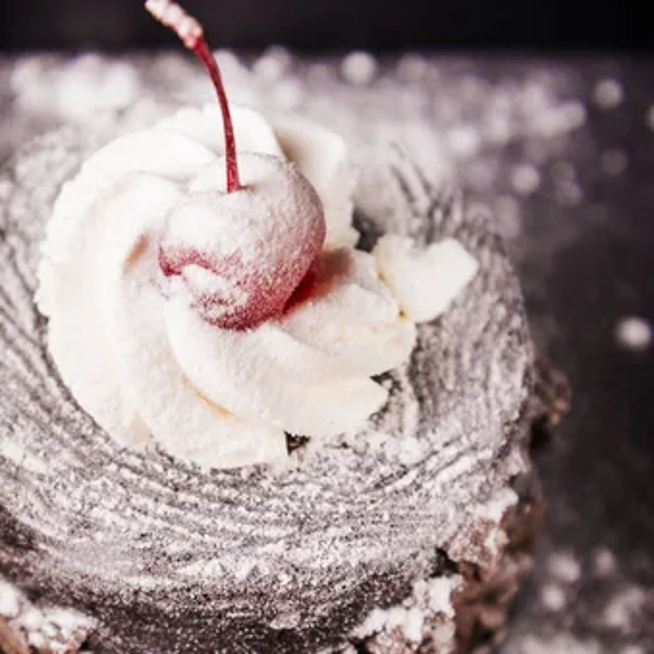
Depth reading at the cherry stem?
Answer:
24.0 cm
Guess how far the chocolate cake is from the lens.
Answer:
25.1 cm
Could you estimate how far the cherry located at x=240, y=220 is from the camera?
Answer:
24.6 cm
